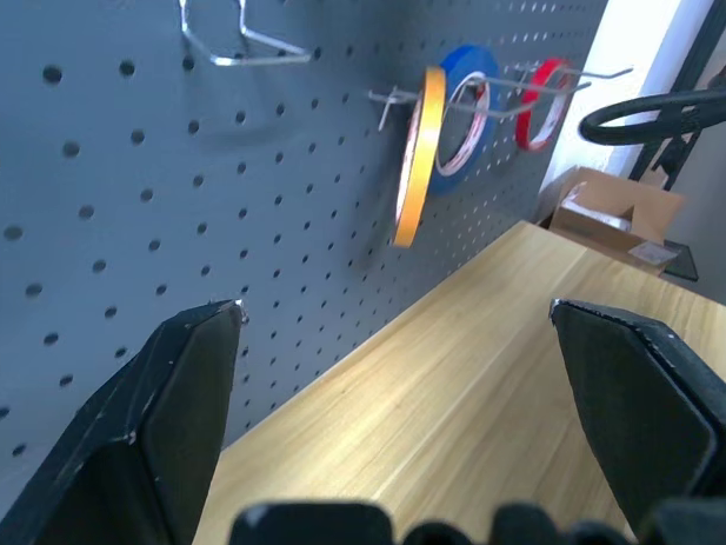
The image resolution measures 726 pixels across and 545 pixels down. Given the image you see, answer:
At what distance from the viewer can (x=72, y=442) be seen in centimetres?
6.0

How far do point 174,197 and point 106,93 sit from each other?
0.053m

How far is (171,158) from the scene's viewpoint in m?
0.196

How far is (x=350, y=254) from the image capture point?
0.347 metres

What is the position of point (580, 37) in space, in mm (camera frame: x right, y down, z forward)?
(233, -253, 495)

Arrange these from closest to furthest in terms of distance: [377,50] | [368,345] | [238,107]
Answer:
[238,107] → [377,50] → [368,345]

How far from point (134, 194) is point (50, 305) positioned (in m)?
0.055

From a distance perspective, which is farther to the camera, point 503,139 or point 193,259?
point 503,139

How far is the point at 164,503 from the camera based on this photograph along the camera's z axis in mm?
66

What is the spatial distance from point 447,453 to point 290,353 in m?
0.134

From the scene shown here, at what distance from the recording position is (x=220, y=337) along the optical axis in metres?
0.090

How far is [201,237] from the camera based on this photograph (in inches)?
9.04

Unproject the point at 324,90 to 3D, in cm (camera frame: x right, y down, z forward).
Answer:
(-2.1, -9.8, 24.9)

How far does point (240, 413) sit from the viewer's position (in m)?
0.329

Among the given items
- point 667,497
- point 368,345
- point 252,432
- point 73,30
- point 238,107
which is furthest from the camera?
point 368,345

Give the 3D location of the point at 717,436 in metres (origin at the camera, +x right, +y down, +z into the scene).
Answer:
(0.047, 0.022, 0.061)

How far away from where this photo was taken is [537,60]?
1.427 feet

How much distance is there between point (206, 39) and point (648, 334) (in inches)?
7.25

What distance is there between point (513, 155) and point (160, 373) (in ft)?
1.648

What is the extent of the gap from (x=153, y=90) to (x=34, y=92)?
0.134 feet

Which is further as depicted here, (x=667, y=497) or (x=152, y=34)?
(x=152, y=34)

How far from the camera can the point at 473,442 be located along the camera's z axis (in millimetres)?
339

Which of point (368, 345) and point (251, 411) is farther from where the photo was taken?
point (368, 345)
